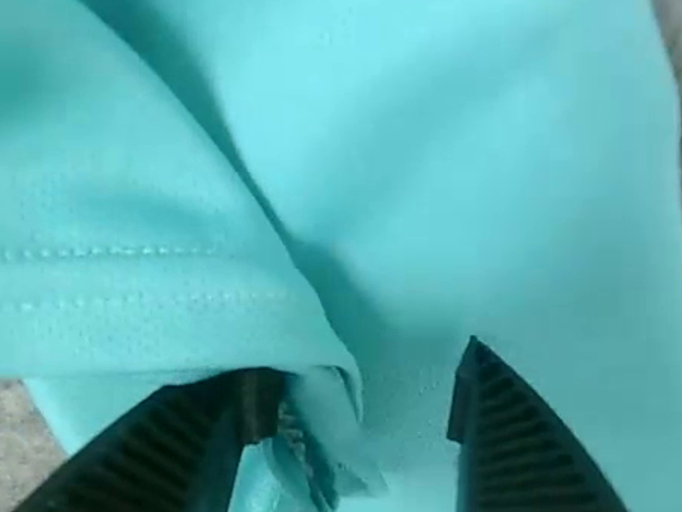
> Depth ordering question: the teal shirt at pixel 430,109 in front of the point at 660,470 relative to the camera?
yes
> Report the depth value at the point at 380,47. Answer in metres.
0.110 metres
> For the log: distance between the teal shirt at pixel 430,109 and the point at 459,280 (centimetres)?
3.2 centimetres
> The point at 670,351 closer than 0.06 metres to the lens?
no
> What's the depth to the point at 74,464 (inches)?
3.6 inches
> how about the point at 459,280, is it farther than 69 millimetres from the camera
yes
